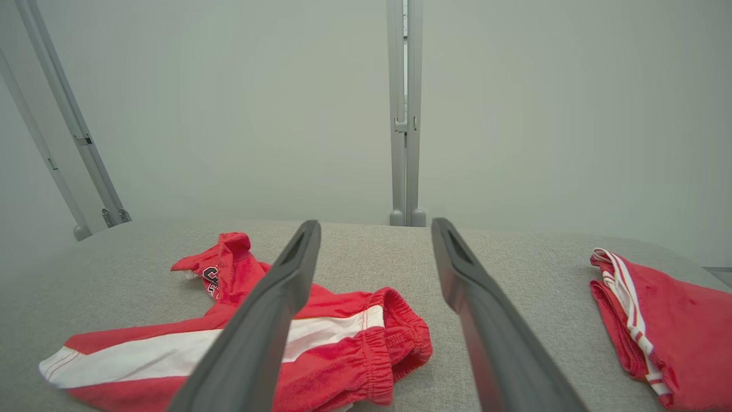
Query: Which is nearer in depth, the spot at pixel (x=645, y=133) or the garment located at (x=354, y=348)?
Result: the garment located at (x=354, y=348)
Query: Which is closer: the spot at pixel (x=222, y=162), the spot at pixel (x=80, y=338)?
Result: the spot at pixel (x=80, y=338)
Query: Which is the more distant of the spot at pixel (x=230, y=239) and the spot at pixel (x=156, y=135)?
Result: the spot at pixel (x=156, y=135)
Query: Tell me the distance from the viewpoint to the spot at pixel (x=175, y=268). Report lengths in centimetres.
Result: 32 cm
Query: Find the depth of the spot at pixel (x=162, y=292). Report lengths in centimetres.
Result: 34 cm
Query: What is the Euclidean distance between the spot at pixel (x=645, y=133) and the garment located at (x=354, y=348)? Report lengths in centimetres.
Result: 81 cm
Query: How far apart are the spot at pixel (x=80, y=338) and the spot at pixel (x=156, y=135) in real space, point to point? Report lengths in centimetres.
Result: 73 cm
